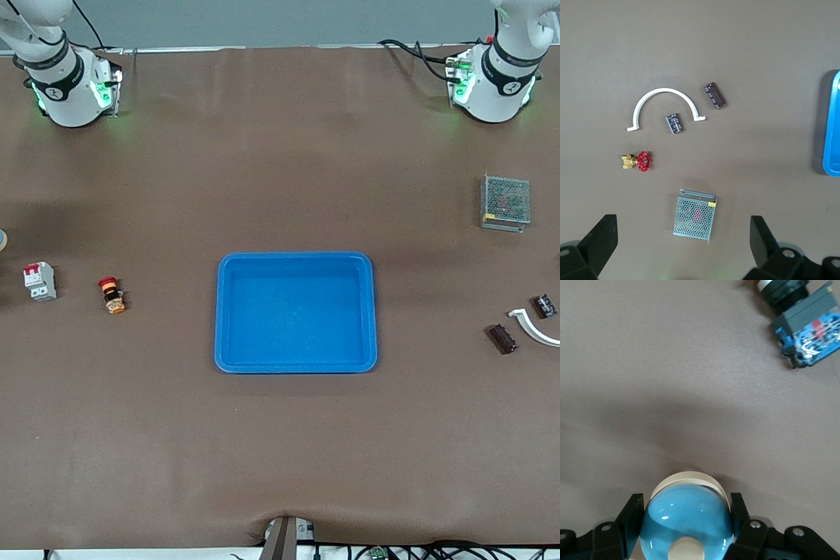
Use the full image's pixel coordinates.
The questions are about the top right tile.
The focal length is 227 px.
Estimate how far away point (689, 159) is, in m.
0.601
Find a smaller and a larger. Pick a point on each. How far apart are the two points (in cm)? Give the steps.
Smaller: at (675, 123), depth ≈ 56.0 cm
Larger: at (714, 95), depth ≈ 54.5 cm
Difference across the image ≈ 11.7 cm
Depth difference = 56.0 − 54.5 = 1.5 cm
Distance = √(difference across the image² + depth difference²) = √(11.7² + 1.5²) = 11.8 cm
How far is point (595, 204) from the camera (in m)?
0.638
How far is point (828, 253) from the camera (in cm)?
62.7
